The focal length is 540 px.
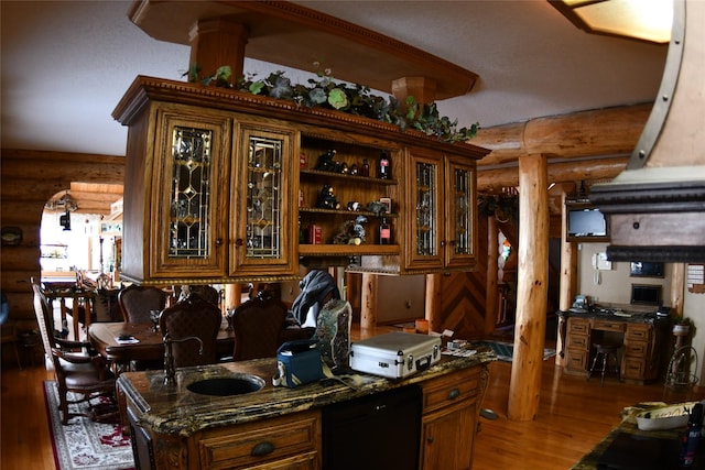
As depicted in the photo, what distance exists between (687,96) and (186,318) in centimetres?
386

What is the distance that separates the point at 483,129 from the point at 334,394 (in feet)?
12.2

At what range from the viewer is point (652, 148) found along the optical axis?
1134mm

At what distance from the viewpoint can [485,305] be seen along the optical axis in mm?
10234

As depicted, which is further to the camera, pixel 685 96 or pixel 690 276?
pixel 690 276

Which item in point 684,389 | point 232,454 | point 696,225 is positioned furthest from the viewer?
point 684,389

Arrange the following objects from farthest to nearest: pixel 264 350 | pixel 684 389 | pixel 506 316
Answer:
1. pixel 506 316
2. pixel 684 389
3. pixel 264 350

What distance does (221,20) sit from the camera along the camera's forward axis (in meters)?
2.82

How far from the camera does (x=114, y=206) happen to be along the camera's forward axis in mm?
11797

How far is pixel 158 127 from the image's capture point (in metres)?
2.48

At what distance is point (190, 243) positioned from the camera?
2.59 metres

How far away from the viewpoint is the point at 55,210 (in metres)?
13.1

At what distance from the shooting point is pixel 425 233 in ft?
11.9

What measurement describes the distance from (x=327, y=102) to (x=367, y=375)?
1515 millimetres

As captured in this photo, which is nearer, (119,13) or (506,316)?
(119,13)

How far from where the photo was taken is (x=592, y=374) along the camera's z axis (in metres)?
7.05

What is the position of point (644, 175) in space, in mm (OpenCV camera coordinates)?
(607, -123, 1127)

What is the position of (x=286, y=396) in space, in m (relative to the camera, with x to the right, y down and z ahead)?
(-0.30, 0.73, 2.46)

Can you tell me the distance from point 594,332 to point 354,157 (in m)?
5.28

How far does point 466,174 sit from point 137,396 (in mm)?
2616

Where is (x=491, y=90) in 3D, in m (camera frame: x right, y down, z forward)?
(1.08, -1.11, 4.19)

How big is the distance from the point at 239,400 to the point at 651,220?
1.85 meters

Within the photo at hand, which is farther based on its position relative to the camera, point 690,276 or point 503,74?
point 690,276
